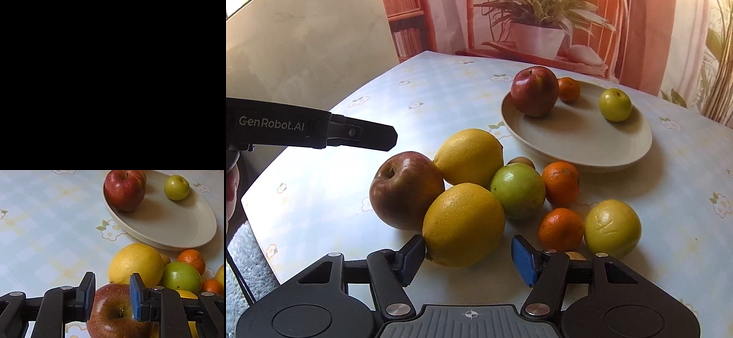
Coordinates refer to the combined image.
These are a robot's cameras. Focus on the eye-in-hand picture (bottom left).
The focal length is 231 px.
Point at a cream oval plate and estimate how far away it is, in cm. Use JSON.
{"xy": [177, 231], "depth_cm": 35.4}
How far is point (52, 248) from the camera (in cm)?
27.6
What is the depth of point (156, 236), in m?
0.33
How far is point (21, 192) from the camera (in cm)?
33.8
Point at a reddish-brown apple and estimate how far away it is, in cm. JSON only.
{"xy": [116, 313], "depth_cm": 17.7}
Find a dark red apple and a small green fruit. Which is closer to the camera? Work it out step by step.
Dark red apple: at (124, 187), depth ≈ 31.9 cm
Small green fruit: at (176, 187), depth ≈ 39.2 cm
Depths: 31.9 < 39.2
Closer to the camera: dark red apple
